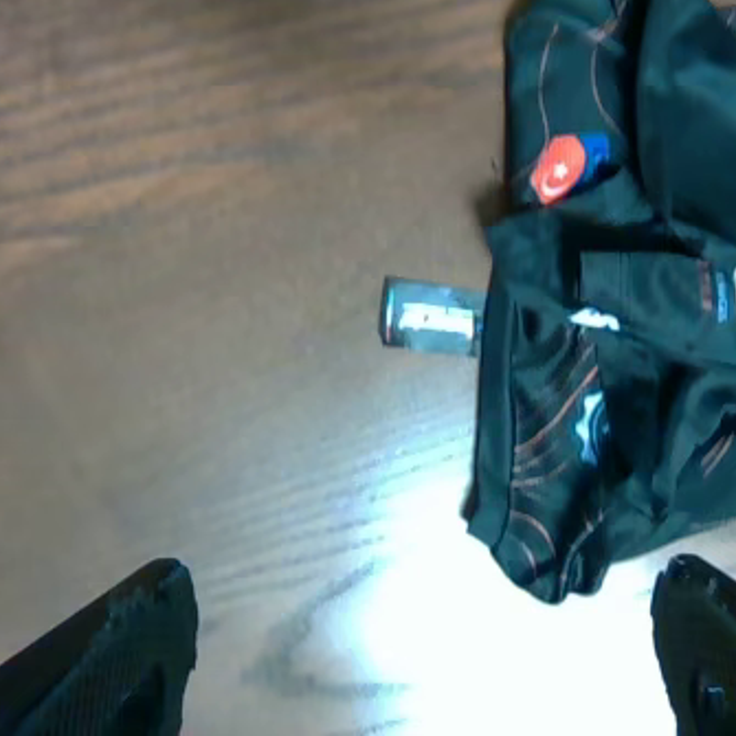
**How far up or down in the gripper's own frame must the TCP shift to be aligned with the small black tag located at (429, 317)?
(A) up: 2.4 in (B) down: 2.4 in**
(B)

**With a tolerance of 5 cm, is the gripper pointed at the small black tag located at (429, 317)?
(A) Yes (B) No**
(B)

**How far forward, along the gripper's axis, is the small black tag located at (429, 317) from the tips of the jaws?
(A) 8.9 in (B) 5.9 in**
(A)

